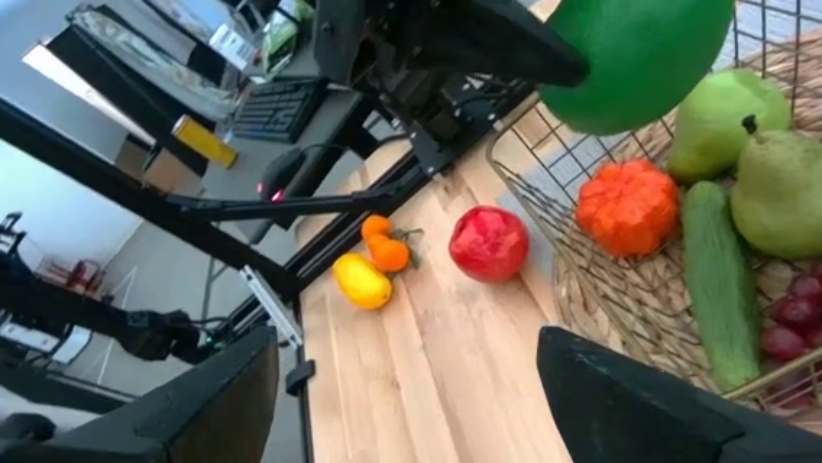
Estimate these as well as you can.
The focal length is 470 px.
1. Judging by the image, how wide do you think the dark red apple at (488, 245) is? (Unit: inches) Reply in plain English.
The width across the dark red apple at (488, 245) works out to 3.0 inches.
2. please estimate depth for the dark red apple at (488, 245)
(Unit: inches) Reply in plain English.
From the viewpoint of this photo, the dark red apple at (488, 245) is 18.3 inches away.
